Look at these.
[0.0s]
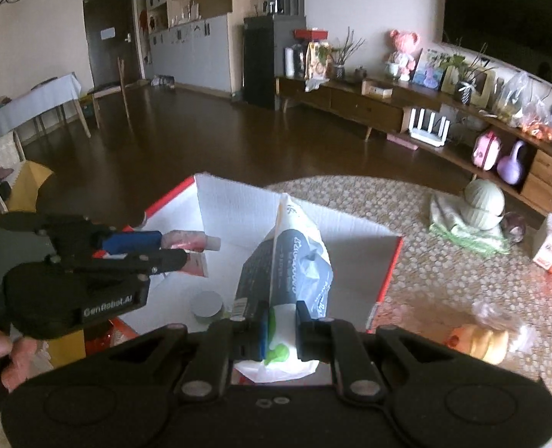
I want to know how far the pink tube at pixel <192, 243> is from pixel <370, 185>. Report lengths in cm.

about 43.7 cm

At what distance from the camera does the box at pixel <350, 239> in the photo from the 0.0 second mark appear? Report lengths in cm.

about 31.0 cm

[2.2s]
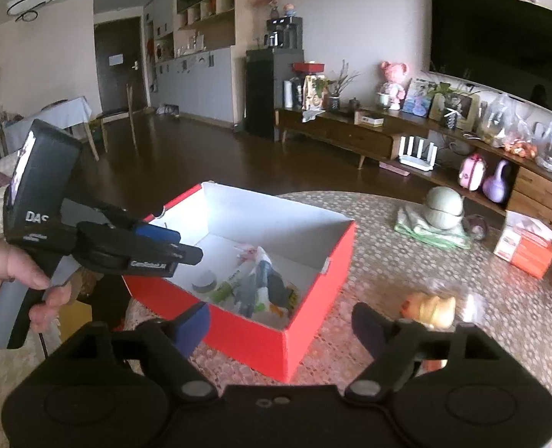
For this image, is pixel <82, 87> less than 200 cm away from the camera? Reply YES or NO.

NO

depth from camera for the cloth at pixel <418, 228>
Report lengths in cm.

about 53.5 cm

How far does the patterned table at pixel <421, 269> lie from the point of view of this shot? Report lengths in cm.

about 45.3 cm

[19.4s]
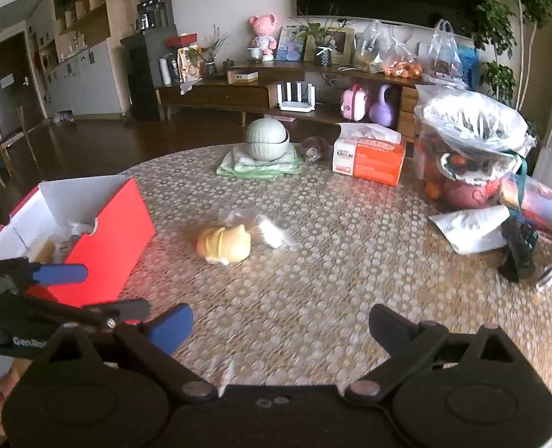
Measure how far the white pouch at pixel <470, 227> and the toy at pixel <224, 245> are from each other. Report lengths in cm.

about 37.9 cm

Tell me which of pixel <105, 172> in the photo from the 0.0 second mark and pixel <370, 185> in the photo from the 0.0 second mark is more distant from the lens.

pixel <105, 172> in the photo from the 0.0 second mark

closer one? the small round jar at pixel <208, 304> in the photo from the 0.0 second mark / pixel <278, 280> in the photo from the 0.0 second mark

pixel <278, 280> in the photo from the 0.0 second mark

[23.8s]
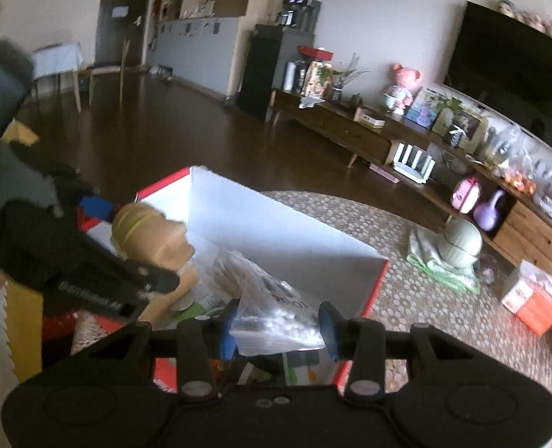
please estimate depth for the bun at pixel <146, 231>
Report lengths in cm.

about 16.1 cm

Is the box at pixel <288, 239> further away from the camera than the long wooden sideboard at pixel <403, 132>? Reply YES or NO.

NO

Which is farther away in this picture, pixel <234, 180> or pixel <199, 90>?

pixel <199, 90>

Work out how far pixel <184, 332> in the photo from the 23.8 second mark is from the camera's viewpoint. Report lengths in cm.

about 8.1 cm

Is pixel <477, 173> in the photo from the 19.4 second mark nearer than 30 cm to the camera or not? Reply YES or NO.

NO

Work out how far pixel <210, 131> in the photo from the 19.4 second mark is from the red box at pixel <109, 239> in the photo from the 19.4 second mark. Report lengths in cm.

about 192.9 cm

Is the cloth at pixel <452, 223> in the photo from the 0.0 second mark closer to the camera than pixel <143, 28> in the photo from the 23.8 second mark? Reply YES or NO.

YES

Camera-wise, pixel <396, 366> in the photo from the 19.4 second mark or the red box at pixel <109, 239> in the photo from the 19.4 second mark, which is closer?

pixel <396, 366> in the photo from the 19.4 second mark

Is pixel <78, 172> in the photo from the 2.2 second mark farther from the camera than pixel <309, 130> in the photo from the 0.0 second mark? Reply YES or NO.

YES

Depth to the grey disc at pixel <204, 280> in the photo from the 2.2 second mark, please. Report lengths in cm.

about 42.4 cm

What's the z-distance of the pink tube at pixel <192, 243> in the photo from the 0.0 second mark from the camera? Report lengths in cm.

about 20.7 cm

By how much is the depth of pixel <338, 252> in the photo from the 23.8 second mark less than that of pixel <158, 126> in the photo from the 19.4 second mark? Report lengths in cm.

204.5 cm

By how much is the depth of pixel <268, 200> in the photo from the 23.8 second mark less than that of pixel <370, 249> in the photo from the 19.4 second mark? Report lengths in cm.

5.4 cm

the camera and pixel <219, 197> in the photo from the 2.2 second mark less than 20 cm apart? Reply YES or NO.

NO

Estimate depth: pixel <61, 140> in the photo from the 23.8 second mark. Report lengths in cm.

about 183.6 cm

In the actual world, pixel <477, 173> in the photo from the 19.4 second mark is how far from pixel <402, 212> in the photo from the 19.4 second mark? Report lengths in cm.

about 15.3 cm

